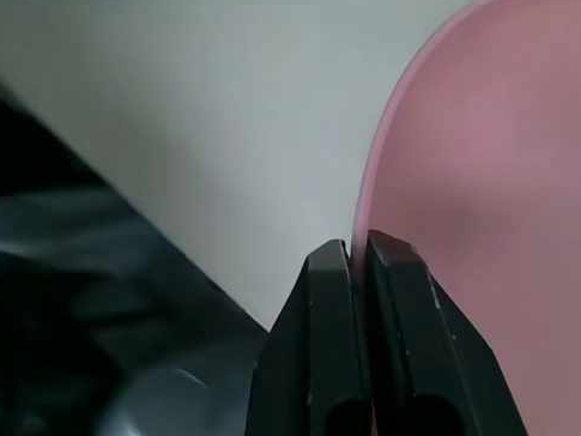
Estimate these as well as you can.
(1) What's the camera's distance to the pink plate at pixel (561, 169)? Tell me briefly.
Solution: 13.9 centimeters.
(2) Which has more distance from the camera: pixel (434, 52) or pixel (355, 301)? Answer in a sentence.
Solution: Pixel (434, 52) is the more distant one.
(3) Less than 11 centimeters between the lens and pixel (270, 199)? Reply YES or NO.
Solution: NO
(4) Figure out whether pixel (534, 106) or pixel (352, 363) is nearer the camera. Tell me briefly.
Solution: Pixel (352, 363), I think.
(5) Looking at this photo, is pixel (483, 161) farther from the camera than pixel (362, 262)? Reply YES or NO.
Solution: YES
